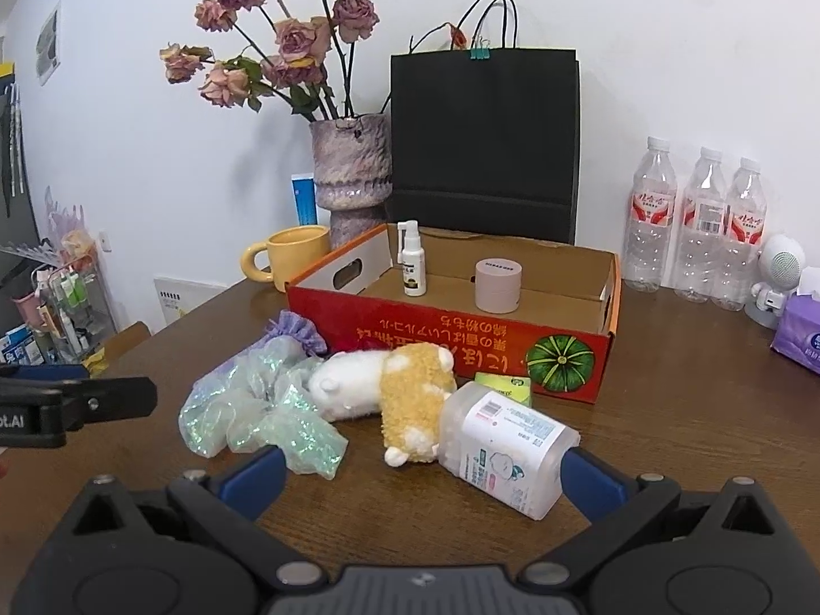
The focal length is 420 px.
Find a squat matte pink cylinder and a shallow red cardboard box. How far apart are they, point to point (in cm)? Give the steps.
Squat matte pink cylinder: pixel (498, 287), depth ≈ 47.7 cm
Shallow red cardboard box: pixel (452, 332), depth ≈ 36.9 cm
Difference across the image ≈ 8.2 cm
Depth difference = 47.7 − 36.9 = 10.8 cm
Distance = √(difference across the image² + depth difference²) = √(8.2² + 10.8²) = 13.6 cm
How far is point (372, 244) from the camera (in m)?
0.569
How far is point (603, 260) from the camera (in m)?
0.491
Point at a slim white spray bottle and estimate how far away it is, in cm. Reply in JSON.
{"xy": [414, 267], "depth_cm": 52.1}
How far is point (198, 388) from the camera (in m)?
0.312
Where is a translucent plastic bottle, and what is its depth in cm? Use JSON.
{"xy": [503, 451], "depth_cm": 23.9}
